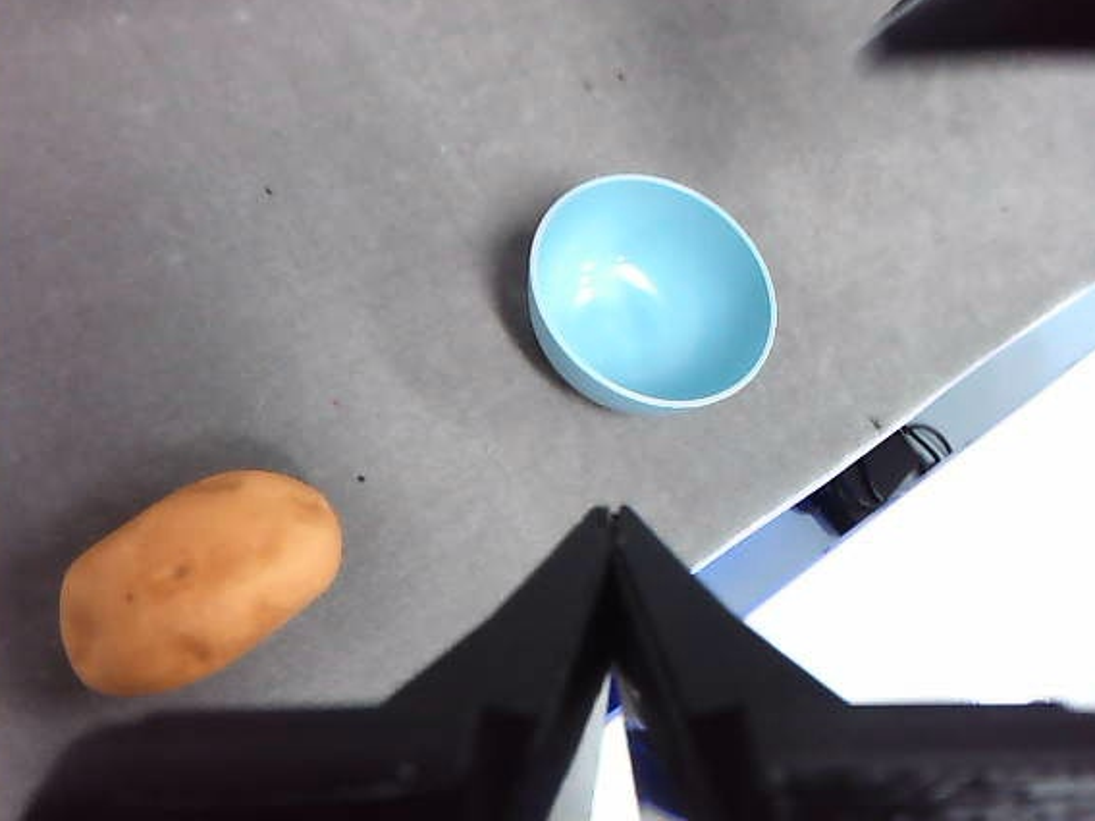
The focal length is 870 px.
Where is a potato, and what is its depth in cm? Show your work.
Pixel: (201, 579)
Opposite edges: (147, 507), (246, 652)
Size in the image = √((246 − 147)² + (652 − 507)²) = 176 px
Physical size ≈ 6.1 cm
Depth = focal length × physical size / size in the image = 870 × 6.1 / 176 = 30.2 cm
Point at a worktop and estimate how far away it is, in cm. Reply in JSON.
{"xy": [270, 243], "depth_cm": 40.3}
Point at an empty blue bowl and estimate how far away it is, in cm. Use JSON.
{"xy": [652, 291], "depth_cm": 45.8}
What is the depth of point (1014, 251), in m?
0.572
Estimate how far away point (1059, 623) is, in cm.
46.0
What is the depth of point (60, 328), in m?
0.359
